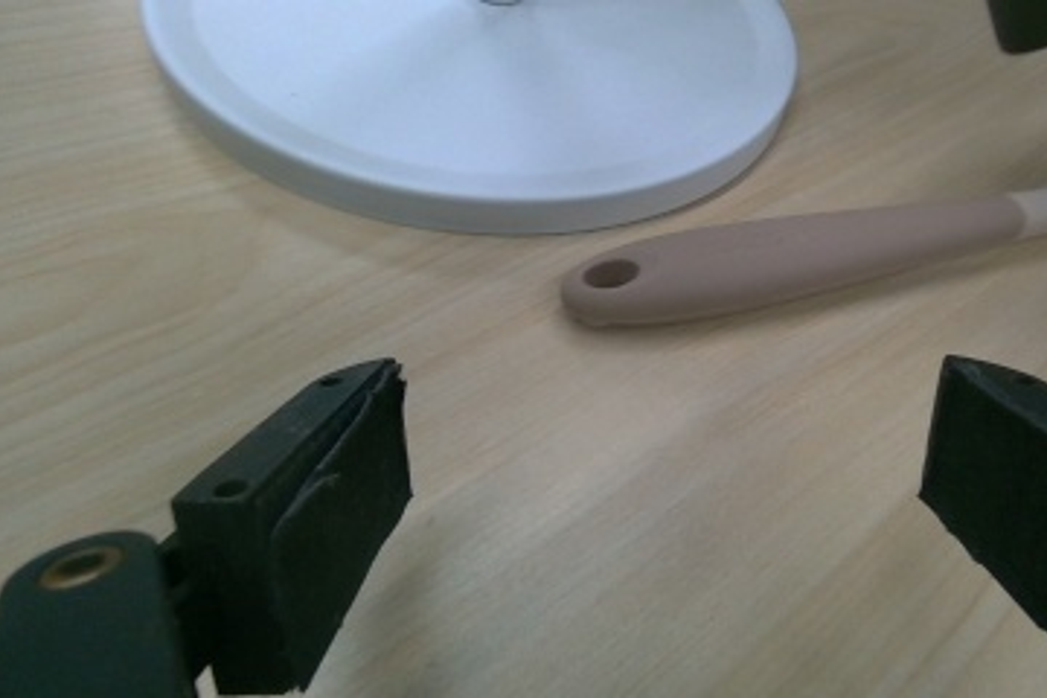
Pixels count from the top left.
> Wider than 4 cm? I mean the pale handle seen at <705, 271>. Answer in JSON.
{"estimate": false}
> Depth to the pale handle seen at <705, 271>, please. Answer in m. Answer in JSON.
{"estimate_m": 0.150}
